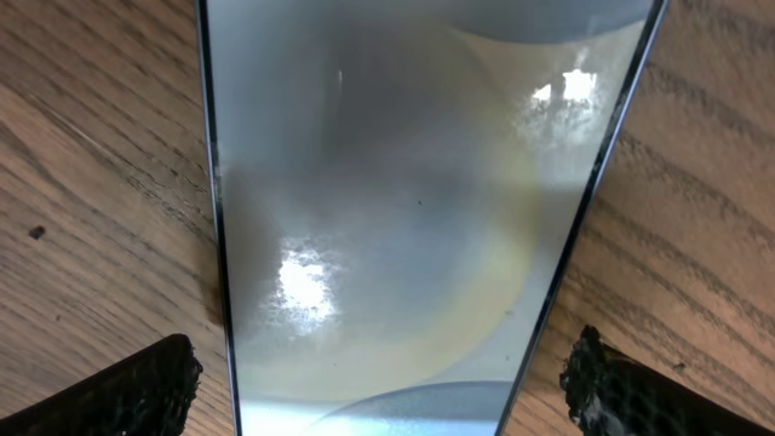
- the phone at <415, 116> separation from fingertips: 57 millimetres.
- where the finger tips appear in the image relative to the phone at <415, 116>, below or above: Below.
